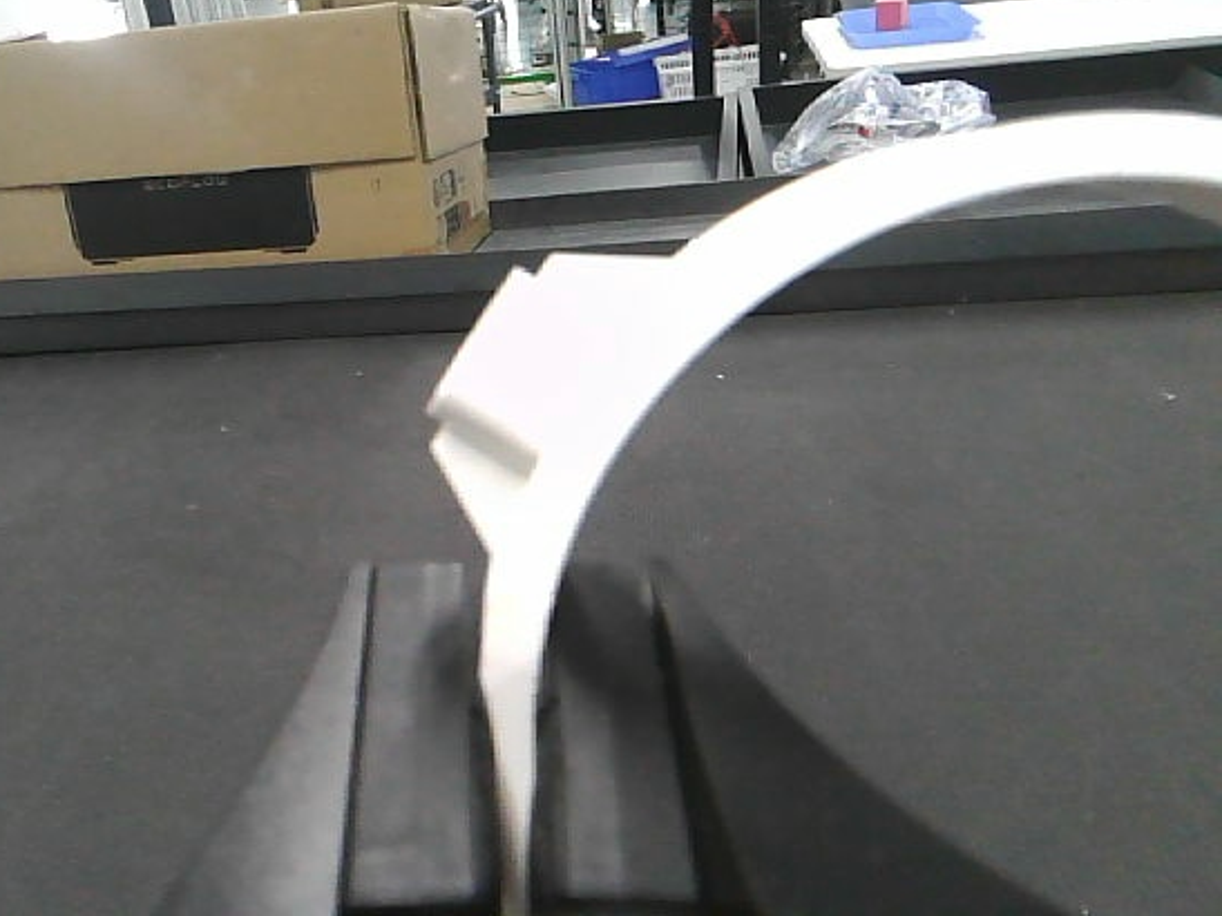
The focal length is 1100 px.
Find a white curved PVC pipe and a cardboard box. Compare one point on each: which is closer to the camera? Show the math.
White curved PVC pipe: pixel (579, 345), depth ≈ 10.6 cm
Cardboard box: pixel (255, 139), depth ≈ 98.2 cm
Comparison: 10.6 < 98.2
Closer: white curved PVC pipe
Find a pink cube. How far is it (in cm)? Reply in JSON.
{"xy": [892, 10], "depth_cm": 209.0}
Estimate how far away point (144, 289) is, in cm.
103.1
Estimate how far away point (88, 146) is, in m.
1.01
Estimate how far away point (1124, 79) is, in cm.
170.7
